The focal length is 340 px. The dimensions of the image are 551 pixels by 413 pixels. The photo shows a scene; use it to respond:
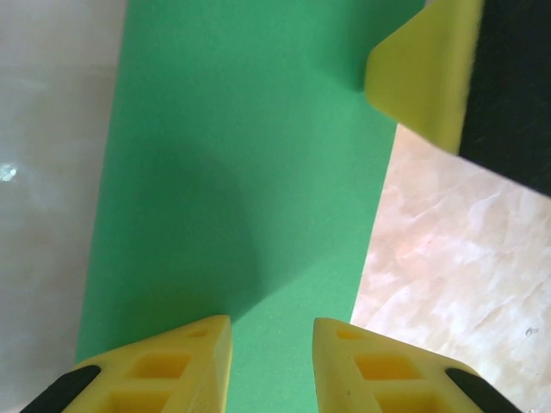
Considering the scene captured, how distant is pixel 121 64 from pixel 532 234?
7.86 inches

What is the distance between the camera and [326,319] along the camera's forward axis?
0.088 metres

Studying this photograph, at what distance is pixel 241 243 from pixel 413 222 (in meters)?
0.072

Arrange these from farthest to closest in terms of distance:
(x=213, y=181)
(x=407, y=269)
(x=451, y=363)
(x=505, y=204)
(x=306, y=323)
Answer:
1. (x=505, y=204)
2. (x=407, y=269)
3. (x=306, y=323)
4. (x=213, y=181)
5. (x=451, y=363)

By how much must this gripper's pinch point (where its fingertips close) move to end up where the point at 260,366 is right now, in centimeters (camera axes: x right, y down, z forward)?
(-0.4, 1.7, 1.5)

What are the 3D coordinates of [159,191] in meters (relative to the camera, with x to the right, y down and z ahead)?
(-0.027, -0.004, 0.084)

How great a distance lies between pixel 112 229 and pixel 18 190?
0.021 m

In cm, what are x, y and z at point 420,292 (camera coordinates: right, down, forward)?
(6.4, 3.5, 14.3)

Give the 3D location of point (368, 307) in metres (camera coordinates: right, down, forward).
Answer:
(0.038, 0.038, 0.131)

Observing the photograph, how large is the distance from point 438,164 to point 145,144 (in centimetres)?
10.7

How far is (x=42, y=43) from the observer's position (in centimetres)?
7.0

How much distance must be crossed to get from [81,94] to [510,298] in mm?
212

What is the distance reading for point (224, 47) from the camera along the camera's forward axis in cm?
8.3

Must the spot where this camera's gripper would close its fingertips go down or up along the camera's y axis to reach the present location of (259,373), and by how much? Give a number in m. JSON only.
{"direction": "down", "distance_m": 0.019}

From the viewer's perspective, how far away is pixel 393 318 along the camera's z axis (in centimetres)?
13.9

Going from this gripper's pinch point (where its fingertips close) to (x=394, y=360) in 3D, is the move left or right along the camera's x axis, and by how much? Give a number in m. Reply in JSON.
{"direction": "right", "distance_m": 0.026}

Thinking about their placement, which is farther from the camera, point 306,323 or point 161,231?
point 306,323

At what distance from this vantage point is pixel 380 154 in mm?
114

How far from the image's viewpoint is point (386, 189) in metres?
0.121

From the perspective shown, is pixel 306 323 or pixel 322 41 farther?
pixel 306 323

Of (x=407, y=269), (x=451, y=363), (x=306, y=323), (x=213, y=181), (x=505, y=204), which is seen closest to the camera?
(x=451, y=363)

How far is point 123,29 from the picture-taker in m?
0.075

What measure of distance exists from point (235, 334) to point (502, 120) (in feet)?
0.280

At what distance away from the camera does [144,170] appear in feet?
0.267

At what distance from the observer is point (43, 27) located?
0.069 metres

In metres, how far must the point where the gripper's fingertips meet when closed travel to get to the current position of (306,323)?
0.024
